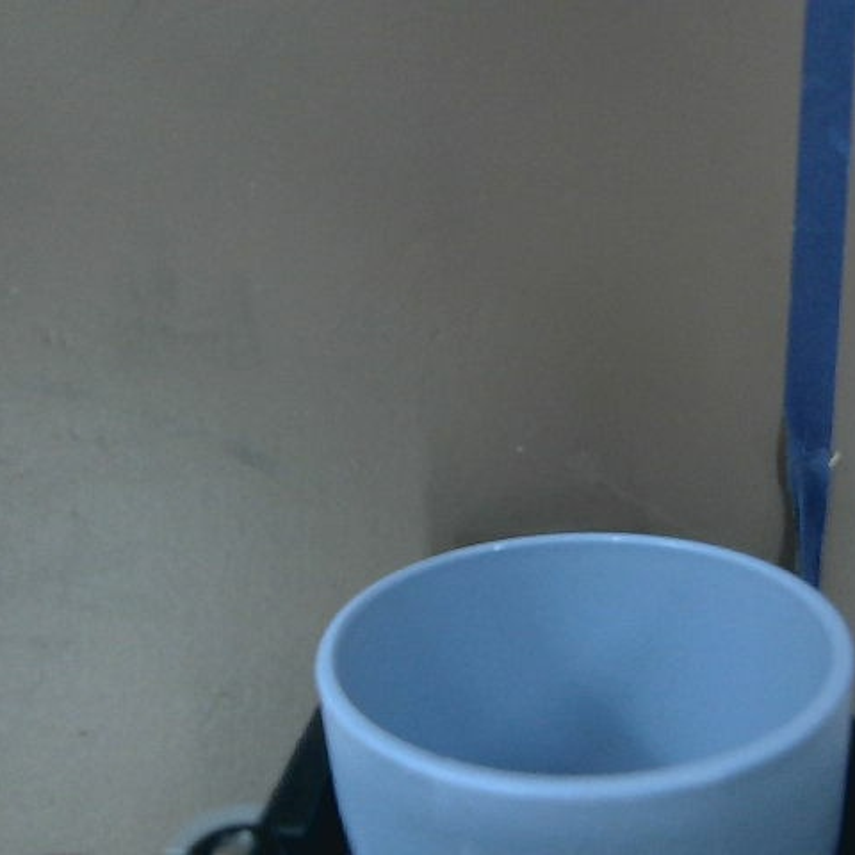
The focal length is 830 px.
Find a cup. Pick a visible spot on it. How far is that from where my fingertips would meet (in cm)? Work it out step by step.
Where the fingertips would meet: at (573, 728), depth ≈ 16.0 cm
Cup: at (549, 693), depth ≈ 15.5 cm
Ahead = object depth − fingertip depth = 15.5 − 16.0 = -0.5 cm
Right of the fingertips ≈ -0.5 cm
Down from the fingertips ≈ -0.8 cm
Total distance = √(ahead² + right² + down²) = √((-0.5)² + (-0.5)² + (-0.8)²) = 1.1 cm
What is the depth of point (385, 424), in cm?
16.0
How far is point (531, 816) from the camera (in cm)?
9.6
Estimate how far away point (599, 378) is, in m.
0.159
